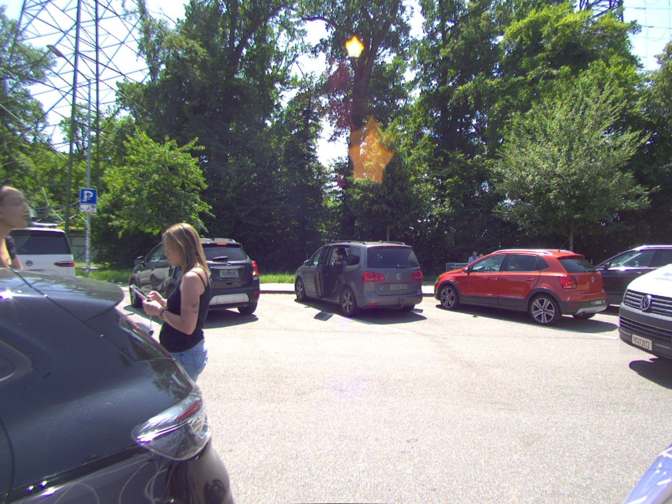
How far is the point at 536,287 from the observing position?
8.42 meters

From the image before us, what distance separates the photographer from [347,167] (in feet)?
95.4

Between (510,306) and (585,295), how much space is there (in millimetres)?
1457

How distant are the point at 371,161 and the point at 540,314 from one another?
1176 centimetres

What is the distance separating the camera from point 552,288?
8077 millimetres

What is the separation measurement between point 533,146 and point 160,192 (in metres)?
18.4

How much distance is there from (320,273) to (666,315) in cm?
622

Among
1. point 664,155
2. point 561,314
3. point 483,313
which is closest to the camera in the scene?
point 561,314

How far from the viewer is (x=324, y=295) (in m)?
10.2

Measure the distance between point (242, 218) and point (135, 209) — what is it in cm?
894

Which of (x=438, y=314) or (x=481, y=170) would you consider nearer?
(x=438, y=314)

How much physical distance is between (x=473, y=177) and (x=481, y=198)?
4.33ft

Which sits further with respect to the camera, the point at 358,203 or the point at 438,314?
the point at 358,203

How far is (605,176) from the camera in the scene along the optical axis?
1515 cm

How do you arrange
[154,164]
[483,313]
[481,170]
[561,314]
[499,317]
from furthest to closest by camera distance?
[481,170] → [154,164] → [483,313] → [499,317] → [561,314]

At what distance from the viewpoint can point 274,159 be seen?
28.6m

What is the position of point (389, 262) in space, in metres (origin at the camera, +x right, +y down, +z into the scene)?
(1.20, 0.23, 9.35)

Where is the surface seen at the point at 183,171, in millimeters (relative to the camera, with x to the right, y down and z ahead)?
(-7186, -3657, 19660)

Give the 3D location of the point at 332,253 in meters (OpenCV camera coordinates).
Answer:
(-0.09, 0.03, 10.31)

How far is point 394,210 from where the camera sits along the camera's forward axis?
1780cm

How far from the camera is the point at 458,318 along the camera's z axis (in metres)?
8.77

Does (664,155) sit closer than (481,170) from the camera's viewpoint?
Yes

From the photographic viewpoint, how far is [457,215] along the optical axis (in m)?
24.6
